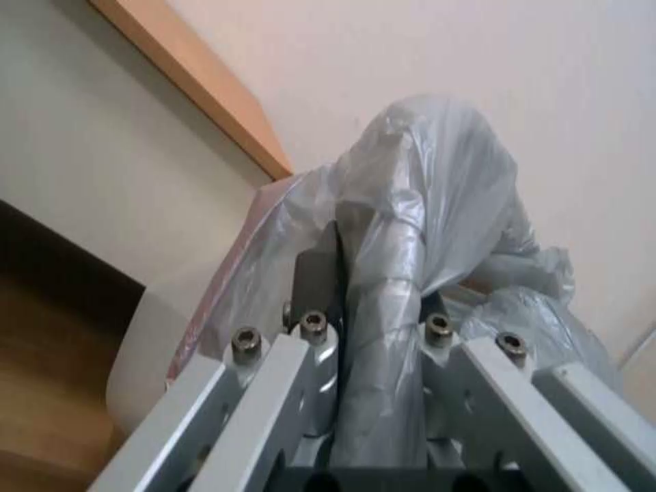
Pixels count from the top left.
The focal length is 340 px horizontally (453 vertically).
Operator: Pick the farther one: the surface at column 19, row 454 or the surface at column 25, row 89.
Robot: the surface at column 19, row 454
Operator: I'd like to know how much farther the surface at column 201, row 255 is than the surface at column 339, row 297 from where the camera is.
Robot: 8.9 inches
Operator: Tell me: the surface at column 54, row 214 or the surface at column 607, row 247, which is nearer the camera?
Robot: the surface at column 54, row 214
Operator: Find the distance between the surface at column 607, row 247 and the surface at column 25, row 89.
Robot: 52.3 inches
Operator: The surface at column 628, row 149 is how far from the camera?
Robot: 35.9 inches
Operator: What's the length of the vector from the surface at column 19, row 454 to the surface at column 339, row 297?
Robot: 18.1 inches
